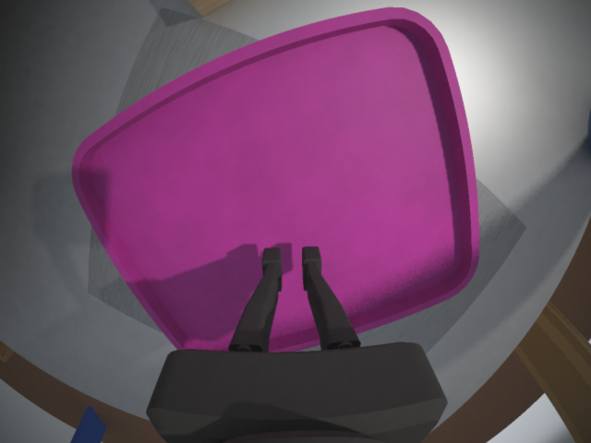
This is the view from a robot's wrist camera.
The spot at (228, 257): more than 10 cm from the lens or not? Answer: yes
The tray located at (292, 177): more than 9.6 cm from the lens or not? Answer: yes
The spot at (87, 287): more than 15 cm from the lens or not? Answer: yes
